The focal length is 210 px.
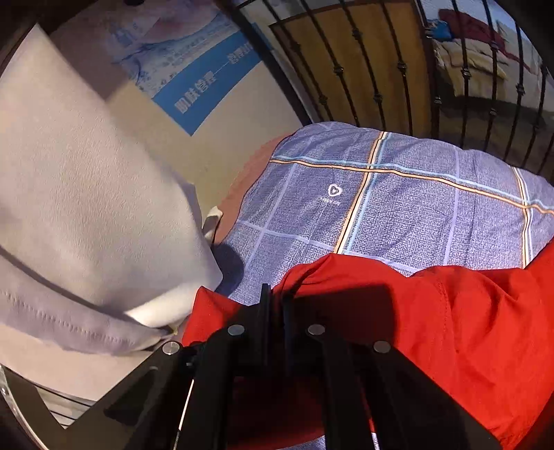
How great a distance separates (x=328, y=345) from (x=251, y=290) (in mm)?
293

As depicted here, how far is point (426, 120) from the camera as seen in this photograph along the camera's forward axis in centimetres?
56.6

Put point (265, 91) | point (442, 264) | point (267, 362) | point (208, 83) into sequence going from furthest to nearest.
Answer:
point (265, 91) > point (208, 83) > point (442, 264) > point (267, 362)

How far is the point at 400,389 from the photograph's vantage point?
41 millimetres

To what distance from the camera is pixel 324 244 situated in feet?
1.123

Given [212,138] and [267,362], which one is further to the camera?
[212,138]

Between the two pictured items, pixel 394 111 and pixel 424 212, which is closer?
pixel 424 212

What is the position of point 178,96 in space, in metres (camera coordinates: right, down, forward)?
(-0.278, -0.384, 0.457)

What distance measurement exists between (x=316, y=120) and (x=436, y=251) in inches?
35.70

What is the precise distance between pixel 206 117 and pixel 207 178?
0.639 ft

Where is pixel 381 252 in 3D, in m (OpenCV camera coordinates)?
(0.156, 0.029, 0.293)

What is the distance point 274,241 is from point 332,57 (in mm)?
690

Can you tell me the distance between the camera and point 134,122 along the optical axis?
38.6 cm

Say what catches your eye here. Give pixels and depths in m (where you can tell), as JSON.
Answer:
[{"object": "hanging grey curtain", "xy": [86, 207]}, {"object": "blue checked bedsheet", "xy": [398, 207], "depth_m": 0.307}, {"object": "iron railing", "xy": [432, 69]}, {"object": "red padded jacket", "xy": [450, 328]}]

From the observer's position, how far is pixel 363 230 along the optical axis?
324mm

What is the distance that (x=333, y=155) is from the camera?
1.362 ft

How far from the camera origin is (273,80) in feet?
2.424

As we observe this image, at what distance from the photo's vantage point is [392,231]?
300 millimetres
